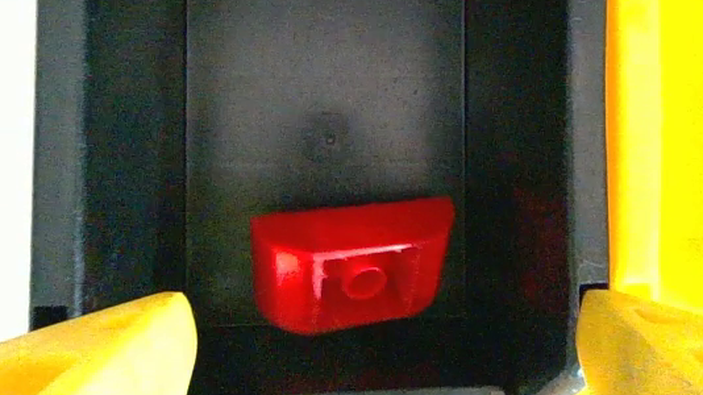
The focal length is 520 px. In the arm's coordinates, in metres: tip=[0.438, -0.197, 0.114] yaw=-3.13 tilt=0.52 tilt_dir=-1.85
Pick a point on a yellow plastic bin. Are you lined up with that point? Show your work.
Yellow plastic bin: pixel (691, 77)
Going straight down, the gripper lands at: (354, 260)
Offset right in the picture ≈ 0.134 m
Offset up in the picture ≈ 0.057 m
Picture right, in the arm's axes = (cos(yaw), sin(yaw)) = (cos(-3.13), sin(-3.13)) = (-1.000, -0.012)
Picture up, in the arm's axes = (-sin(yaw), cos(yaw)) = (0.012, -1.000)
Move = offset right × picture right + offset up × picture up = 0.134 × (-1.000, -0.012) + 0.057 × (0.012, -1.000) = (-0.133, -0.059) m
Target = tip + move = (0.438, -0.197) + (-0.133, -0.059) = (0.305, -0.256) m
Length of the move = √((-0.133)² + (-0.059)²) = 0.145 m
Lined up (within 0.02 m)? 0.145 ≥ 0.02, so no
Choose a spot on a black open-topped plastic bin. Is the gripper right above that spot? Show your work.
Black open-topped plastic bin: pixel (61, 77)
Going straight down, the gripper lands at: (354, 260)
Offset right in the picture ≈ -0.060 m
Offset up in the picture ≈ 0.046 m
Picture right, in the arm's axes = (cos(yaw), sin(yaw)) = (cos(-3.13), sin(-3.13)) = (-1.000, -0.012)
Picture up, in the arm's axes = (-sin(yaw), cos(yaw)) = (0.012, -1.000)
Move = offset right × picture right + offset up × picture up = -0.060 × (-1.000, -0.012) + 0.046 × (0.012, -1.000) = (0.061, -0.045) m
Target = tip + move = (0.438, -0.197) + (0.061, -0.045) = (0.499, -0.242) m
Length of the move = √(0.061² + (-0.045)²) = 0.076 m
Lined up (within 0.02 m)? 0.076 ≥ 0.02, so no
